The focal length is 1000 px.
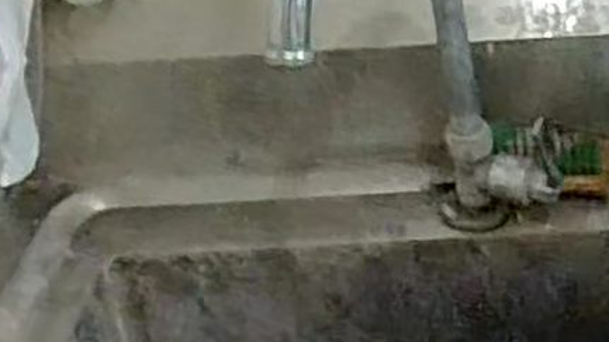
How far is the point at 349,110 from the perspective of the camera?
0.677m

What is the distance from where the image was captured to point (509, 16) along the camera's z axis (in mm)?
642

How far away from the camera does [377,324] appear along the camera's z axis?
2.221ft

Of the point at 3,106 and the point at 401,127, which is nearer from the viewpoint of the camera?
the point at 3,106

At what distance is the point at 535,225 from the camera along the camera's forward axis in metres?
0.623

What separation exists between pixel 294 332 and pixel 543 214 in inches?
7.45

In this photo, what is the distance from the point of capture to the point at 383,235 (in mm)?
641

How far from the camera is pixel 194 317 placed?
0.693 metres

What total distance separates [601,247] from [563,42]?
0.136m

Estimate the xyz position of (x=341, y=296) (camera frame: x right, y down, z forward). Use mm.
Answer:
(25, 82, 663)

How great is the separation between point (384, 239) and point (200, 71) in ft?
0.542

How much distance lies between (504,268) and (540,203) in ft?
0.168

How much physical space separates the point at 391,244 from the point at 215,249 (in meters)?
0.115

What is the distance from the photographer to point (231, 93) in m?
0.676

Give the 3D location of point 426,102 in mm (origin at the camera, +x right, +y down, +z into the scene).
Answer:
(83, -47, 673)

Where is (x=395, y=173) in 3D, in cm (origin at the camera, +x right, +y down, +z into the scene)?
(6.3, 0.2, 68.1)

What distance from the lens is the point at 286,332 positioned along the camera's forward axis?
2.266ft

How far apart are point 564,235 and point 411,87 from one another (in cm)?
14.3

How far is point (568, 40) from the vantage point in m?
0.638
